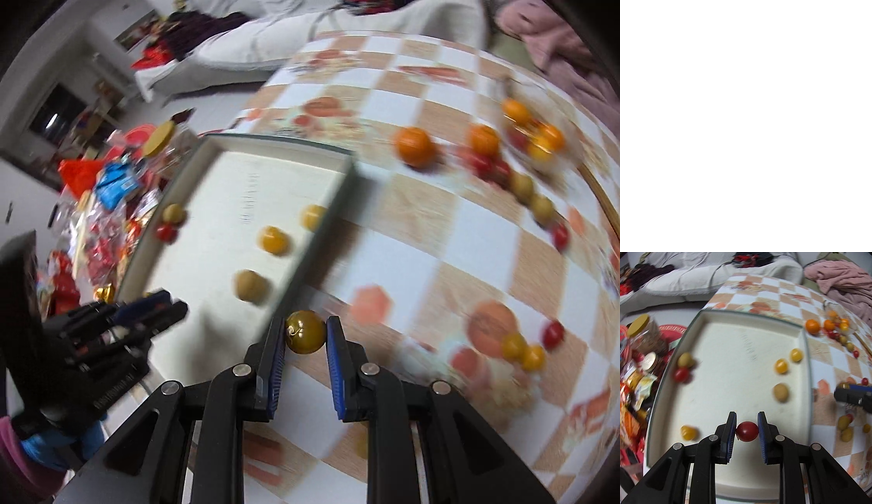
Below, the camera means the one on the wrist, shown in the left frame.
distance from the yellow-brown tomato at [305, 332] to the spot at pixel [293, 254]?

approximately 0.103 m

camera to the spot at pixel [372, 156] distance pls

approximately 0.211 m

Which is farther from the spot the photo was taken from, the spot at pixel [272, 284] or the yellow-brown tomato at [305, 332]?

the spot at pixel [272, 284]

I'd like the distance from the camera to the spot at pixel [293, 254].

approximately 0.206 m

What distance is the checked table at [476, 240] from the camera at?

approximately 0.157 m

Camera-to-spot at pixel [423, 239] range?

approximately 0.174 m

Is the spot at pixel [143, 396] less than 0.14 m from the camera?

nope

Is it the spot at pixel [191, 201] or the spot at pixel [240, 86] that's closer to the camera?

the spot at pixel [191, 201]

